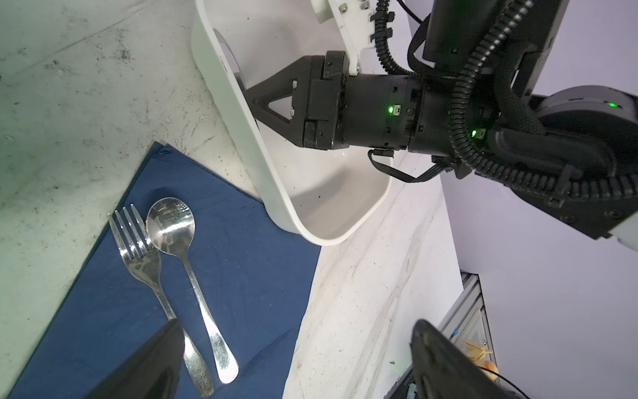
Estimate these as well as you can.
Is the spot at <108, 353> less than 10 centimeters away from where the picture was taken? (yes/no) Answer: no
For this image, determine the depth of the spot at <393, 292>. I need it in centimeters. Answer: approximately 40 centimeters
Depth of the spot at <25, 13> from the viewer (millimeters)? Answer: approximately 153 millimeters
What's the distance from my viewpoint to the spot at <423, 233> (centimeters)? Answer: approximately 47 centimeters
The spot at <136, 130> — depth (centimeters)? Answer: approximately 19 centimeters
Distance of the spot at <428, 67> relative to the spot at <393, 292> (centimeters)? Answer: approximately 31 centimeters
